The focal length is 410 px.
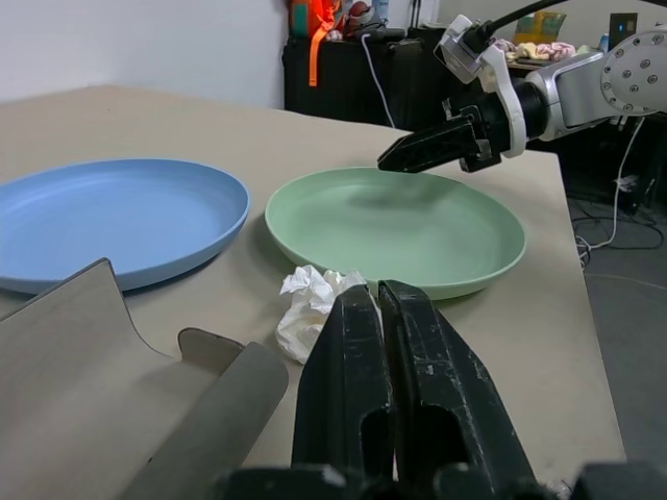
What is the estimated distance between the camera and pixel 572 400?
20.7cm

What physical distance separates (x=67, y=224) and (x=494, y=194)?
382mm

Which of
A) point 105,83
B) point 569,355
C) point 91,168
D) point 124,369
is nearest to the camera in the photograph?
point 124,369

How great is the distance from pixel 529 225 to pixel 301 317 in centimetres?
25.7

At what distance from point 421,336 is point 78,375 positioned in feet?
0.600

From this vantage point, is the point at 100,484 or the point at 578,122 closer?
the point at 100,484

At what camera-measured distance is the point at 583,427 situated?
7.61 inches

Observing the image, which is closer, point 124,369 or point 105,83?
point 124,369

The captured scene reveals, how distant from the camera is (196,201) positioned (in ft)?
1.127

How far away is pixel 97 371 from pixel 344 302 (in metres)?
0.168

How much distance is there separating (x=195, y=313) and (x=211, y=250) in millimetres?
47

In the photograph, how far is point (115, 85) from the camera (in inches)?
28.99

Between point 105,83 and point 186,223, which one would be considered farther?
point 105,83

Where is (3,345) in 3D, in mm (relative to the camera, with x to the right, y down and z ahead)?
(-129, 36, 158)

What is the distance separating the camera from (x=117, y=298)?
193 millimetres

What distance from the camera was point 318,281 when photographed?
0.204m

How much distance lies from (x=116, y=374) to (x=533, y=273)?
276 mm

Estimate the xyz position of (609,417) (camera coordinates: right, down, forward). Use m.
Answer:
(0.136, 0.081, 0.200)

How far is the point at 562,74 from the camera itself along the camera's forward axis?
318 mm

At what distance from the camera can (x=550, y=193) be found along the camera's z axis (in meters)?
0.433

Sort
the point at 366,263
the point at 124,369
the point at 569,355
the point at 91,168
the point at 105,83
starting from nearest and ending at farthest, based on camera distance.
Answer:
the point at 124,369
the point at 569,355
the point at 366,263
the point at 91,168
the point at 105,83

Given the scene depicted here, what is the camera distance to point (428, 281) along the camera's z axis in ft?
0.917

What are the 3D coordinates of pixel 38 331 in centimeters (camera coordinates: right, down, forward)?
(-12.1, 3.3, 16.7)
